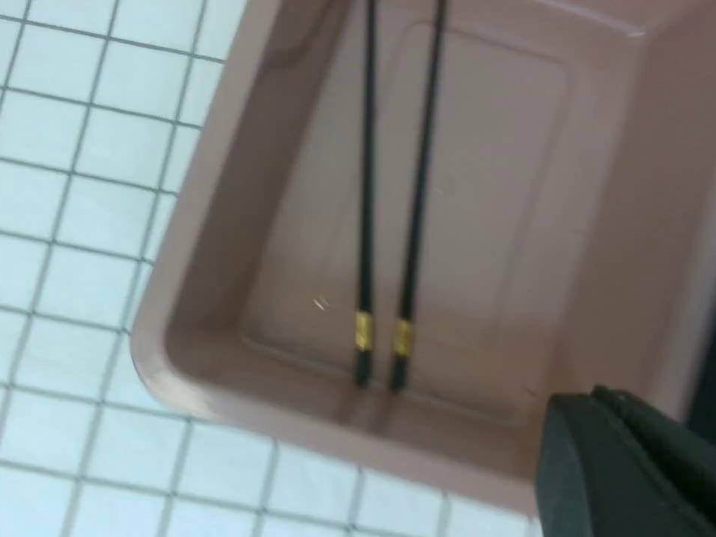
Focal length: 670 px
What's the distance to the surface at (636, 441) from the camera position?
10.0 cm.

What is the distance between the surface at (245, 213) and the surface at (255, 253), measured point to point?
3.9 cm.

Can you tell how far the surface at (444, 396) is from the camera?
35.5 cm.

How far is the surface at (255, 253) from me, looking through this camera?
34.5 cm.

